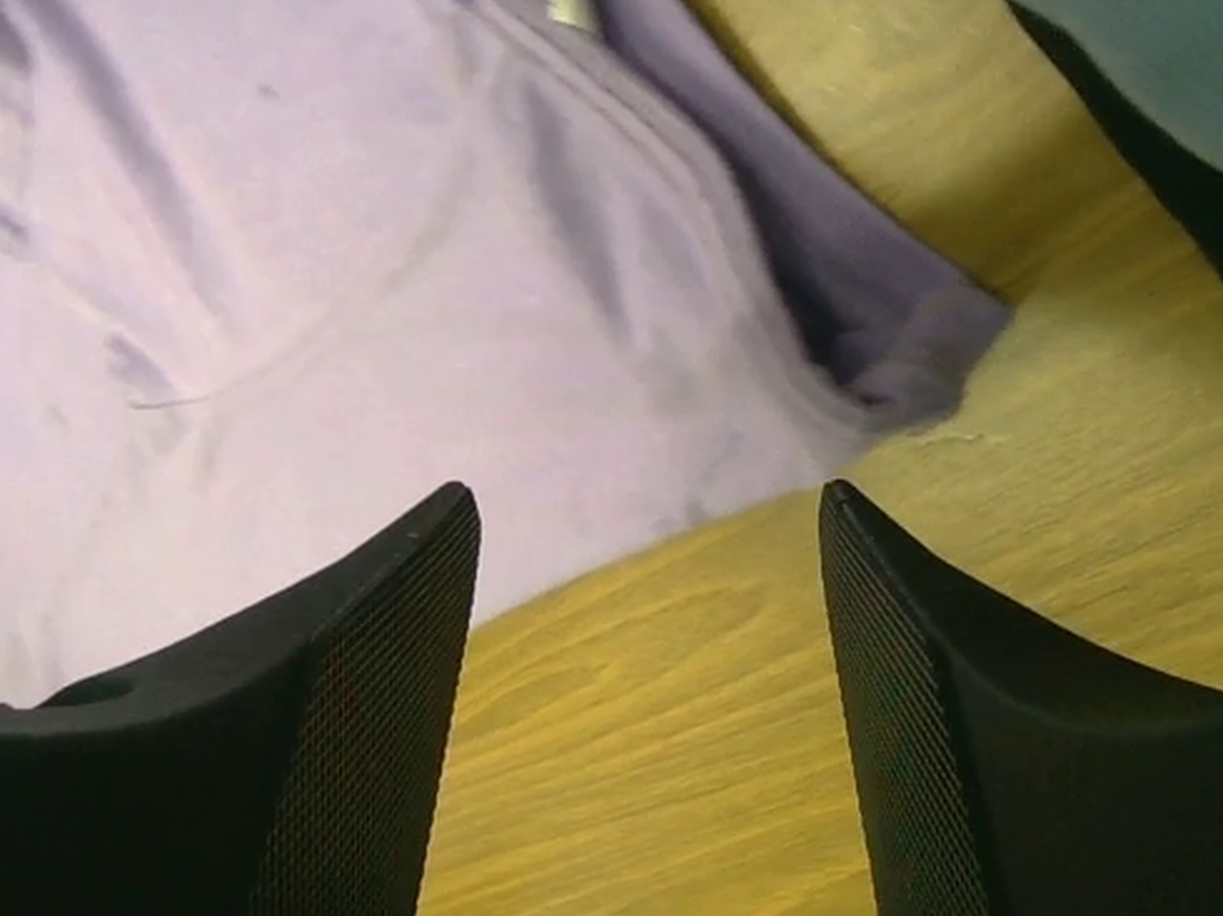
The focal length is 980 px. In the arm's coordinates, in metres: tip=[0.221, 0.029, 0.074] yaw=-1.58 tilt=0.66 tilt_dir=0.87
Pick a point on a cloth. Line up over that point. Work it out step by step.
Cloth: at (280, 235)
Going straight down, the gripper lands at: (798, 360)
Error right in the picture ≈ -0.150 m
Error up in the picture ≈ 0.002 m
Picture right, in the arm's axes = (cos(yaw), sin(yaw)) = (cos(-1.58), sin(-1.58)) = (-0.009, -1.000)
Picture up, in the arm's axes = (-sin(yaw), cos(yaw)) = (1.000, -0.009)
Move = error right × picture right + error up × picture up = -0.150 × (-0.009, -1.000) + 0.002 × (1.000, -0.009) = (0.003, 0.150) m
Goal = tip + move = (0.221, 0.029) + (0.003, 0.150) = (0.224, 0.179) m
Distance to move = √(0.003² + 0.150²) = 0.150 m
Already lined up (within 0.02 m)? 0.150 ≥ 0.02, so no
